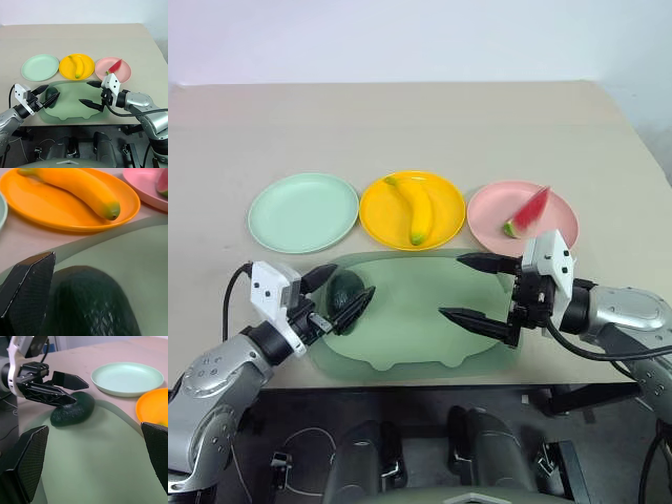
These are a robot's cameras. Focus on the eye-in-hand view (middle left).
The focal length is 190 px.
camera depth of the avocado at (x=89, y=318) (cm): 10
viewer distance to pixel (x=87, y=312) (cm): 10
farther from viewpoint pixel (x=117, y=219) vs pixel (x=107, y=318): pixel (x=117, y=219)
